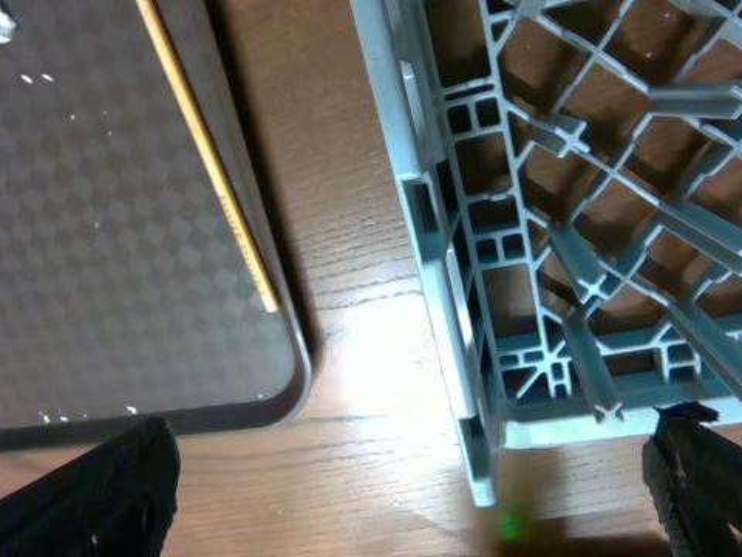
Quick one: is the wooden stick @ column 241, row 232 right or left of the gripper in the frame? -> Left.
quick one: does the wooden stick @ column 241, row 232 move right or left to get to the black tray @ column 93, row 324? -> Left.
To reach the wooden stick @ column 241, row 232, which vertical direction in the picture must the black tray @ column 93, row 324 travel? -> Up.
